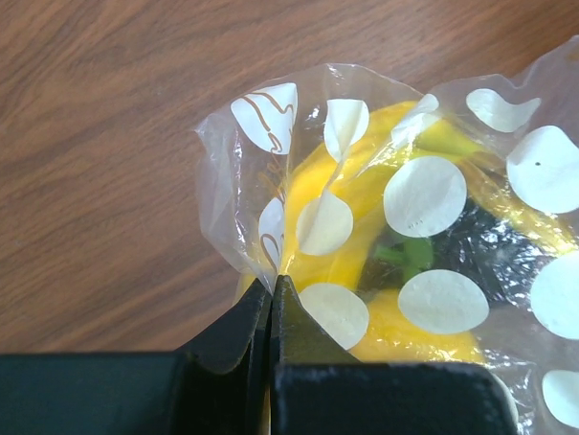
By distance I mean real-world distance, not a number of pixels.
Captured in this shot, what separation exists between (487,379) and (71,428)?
35 millimetres

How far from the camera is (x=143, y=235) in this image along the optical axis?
9.09 inches

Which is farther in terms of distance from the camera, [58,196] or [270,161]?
[58,196]

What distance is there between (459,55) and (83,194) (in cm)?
23.6

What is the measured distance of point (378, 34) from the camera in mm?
207

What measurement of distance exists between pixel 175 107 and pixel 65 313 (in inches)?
5.92

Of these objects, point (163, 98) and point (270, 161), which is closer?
point (270, 161)

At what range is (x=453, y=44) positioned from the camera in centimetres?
20.7

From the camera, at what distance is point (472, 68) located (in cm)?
20.8

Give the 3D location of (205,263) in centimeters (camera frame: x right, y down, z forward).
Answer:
(-5.2, 2.8, 23.2)

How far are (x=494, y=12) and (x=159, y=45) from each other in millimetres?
189

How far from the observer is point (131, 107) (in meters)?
0.219

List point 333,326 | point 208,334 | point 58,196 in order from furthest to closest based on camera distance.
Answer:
point 58,196 → point 333,326 → point 208,334

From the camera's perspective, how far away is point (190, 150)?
8.72 inches

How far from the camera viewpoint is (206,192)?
8.06 inches

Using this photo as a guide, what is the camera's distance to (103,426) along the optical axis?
0.030m

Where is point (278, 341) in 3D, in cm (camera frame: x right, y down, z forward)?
(-0.2, 2.7, 8.1)

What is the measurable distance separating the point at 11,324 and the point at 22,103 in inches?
5.53

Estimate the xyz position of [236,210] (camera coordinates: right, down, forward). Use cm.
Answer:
(-2.4, -0.3, 17.0)

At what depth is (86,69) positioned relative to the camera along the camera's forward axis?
0.216 metres

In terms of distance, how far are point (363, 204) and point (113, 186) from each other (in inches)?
6.16

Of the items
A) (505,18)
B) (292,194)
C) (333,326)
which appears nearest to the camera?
(333,326)

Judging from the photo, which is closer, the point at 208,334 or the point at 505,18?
the point at 208,334
